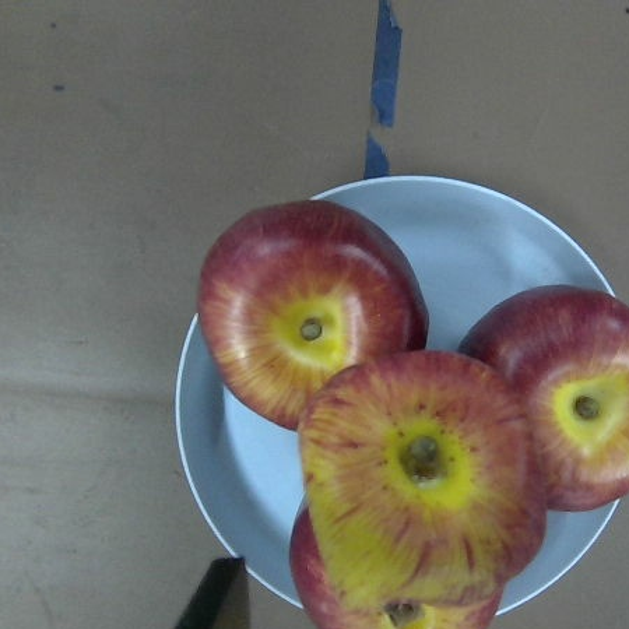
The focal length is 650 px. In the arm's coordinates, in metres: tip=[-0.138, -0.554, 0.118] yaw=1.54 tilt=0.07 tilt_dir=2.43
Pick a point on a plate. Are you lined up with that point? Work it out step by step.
Plate: at (477, 245)
Spot straight below the gripper: (442, 571)
Gap right in the picture ≈ 0.027 m
Gap up in the picture ≈ 0.090 m
Picture right, in the arm's axes = (cos(yaw), sin(yaw)) = (cos(1.54), sin(1.54)) = (0.031, 1.000)
Picture up, in the arm's axes = (-sin(yaw), cos(yaw)) = (-1.000, 0.031)
Move = gap right × picture right + gap up × picture up = 0.027 × (0.031, 1.000) + 0.090 × (-1.000, 0.031) = (-0.089, 0.030) m
Goal = tip + move = (-0.138, -0.554) + (-0.089, 0.030) = (-0.227, -0.524) m
Distance to move = √((-0.089)² + 0.030²) = 0.094 m
Lined up (within 0.02 m)? 0.094 ≥ 0.02, so no
